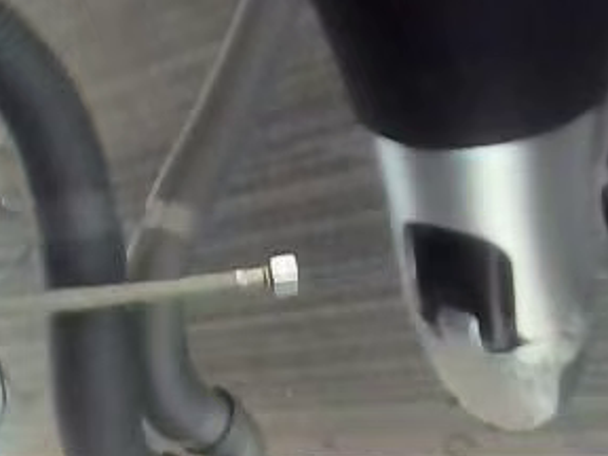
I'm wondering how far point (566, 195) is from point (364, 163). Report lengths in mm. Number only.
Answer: 615
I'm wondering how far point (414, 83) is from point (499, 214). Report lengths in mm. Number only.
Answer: 23
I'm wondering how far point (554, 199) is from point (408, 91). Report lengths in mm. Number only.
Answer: 28
